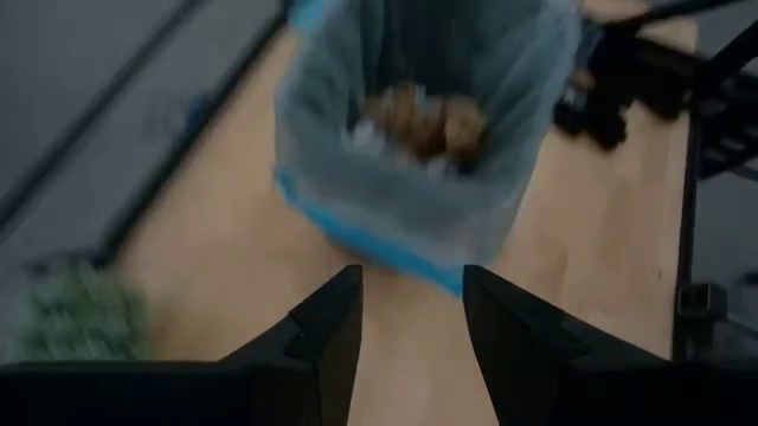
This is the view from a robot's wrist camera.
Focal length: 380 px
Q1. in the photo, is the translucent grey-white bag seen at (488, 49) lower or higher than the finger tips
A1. Higher.

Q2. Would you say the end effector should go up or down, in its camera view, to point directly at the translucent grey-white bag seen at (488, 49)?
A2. up

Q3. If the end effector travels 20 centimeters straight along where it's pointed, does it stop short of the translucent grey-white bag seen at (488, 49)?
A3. Yes.

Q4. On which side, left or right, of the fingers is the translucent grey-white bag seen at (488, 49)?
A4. right

